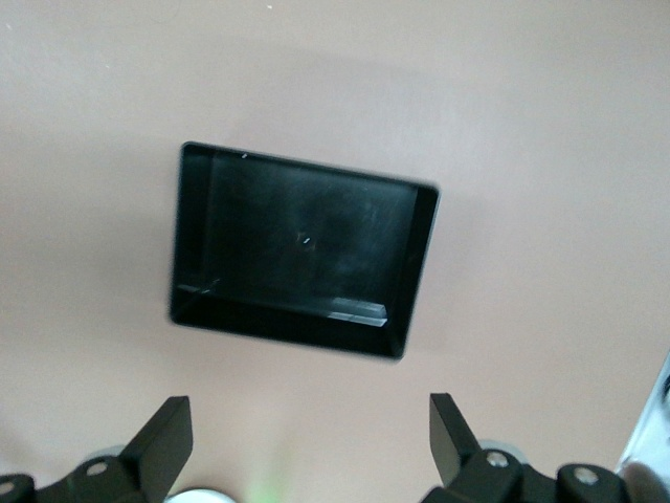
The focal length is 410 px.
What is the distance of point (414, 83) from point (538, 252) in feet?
1.002

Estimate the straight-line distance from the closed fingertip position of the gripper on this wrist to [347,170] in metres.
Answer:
0.452

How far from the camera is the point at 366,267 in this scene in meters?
0.612

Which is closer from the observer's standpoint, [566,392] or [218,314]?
[218,314]

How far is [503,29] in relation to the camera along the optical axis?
1.749 feet

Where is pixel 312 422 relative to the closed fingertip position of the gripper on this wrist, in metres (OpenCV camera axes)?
(-0.031, 0.222, 0.508)

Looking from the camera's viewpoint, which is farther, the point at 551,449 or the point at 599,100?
the point at 551,449

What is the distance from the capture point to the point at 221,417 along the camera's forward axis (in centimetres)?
67.3

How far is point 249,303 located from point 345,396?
21.9 centimetres

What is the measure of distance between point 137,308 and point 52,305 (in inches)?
5.38

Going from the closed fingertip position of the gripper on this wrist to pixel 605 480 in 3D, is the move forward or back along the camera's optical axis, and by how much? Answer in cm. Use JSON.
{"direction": "back", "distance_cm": 7.2}

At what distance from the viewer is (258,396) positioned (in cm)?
66.3

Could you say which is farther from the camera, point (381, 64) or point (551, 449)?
point (551, 449)

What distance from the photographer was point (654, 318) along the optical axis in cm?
61.6

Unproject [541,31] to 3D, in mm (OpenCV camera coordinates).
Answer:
(271, -294, 533)

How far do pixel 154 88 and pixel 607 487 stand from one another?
0.631m

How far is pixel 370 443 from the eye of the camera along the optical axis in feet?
2.228

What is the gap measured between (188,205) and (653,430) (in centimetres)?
82.3

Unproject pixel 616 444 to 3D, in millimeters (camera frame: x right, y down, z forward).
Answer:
(463, 319, 668)

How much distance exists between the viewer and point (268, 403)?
666mm

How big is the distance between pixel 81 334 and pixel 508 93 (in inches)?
29.13

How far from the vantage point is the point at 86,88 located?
0.561 meters

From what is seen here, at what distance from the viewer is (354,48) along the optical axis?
21.39 inches

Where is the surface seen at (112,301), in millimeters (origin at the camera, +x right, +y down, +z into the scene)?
(-353, 75, 631)

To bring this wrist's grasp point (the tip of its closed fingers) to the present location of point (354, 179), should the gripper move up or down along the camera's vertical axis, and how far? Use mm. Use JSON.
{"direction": "up", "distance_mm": 165}
